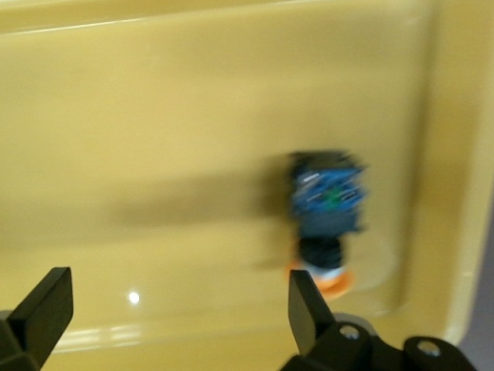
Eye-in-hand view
Exercise: find the lateral displacement from the fingertips to the yellow plastic tray near (106, 115).
Something like 45 millimetres left.
What distance along the pointing axis separates the jaws from the yellow plastic tray near (106, 115)?
The yellow plastic tray near (106, 115): 48 millimetres.
Seen from my wrist camera, is the yellow plastic tray near (106, 115) above or below my line, and how far?
Offset is 70 millimetres up.
